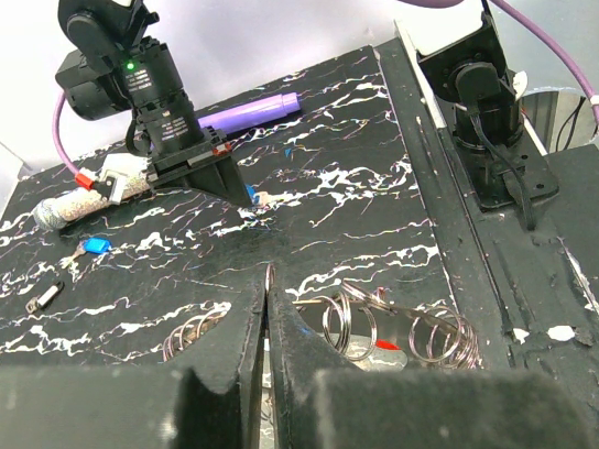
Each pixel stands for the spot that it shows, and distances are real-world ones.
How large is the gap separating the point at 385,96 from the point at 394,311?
1.018 feet

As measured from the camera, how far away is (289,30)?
65.3cm

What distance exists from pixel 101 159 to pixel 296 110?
37.2 centimetres

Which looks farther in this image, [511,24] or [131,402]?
[511,24]

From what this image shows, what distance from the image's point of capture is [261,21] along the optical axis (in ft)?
2.095

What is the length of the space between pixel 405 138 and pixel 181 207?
0.308 meters

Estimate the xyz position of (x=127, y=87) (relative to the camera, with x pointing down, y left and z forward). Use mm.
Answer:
(-135, 170, 418)

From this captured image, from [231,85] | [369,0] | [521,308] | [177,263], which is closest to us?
[521,308]

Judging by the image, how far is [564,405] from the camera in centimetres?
3.3

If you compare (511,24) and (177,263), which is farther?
(511,24)

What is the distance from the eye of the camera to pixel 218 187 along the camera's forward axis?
500mm

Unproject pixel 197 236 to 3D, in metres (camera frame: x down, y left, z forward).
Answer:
(0.015, 0.131, 0.548)

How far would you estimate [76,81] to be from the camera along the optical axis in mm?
435

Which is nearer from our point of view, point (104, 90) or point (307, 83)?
point (104, 90)

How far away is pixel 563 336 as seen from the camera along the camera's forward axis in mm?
349

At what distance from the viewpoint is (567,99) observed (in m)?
0.481

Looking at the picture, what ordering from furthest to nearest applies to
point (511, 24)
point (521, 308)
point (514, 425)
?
point (511, 24), point (521, 308), point (514, 425)

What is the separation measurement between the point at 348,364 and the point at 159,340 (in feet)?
1.447

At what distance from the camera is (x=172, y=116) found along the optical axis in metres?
0.436

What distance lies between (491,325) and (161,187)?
356 millimetres

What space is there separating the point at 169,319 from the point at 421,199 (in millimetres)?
310

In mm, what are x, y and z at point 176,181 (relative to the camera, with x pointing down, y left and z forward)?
(-48, 136, 473)

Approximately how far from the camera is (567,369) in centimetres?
33.4
